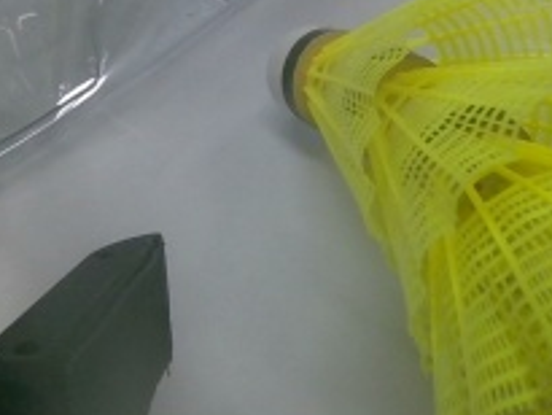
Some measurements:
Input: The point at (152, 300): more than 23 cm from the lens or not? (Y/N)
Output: N
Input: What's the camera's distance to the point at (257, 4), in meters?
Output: It's 0.220 m away.
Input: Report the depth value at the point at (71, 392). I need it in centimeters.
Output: The camera is 6.6 cm from the point at (71, 392).
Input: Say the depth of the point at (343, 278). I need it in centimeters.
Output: The point at (343, 278) sits about 13.6 cm away.
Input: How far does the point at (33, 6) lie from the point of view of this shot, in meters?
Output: 0.260 m, roughly.
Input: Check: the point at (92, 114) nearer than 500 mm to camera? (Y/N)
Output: Y
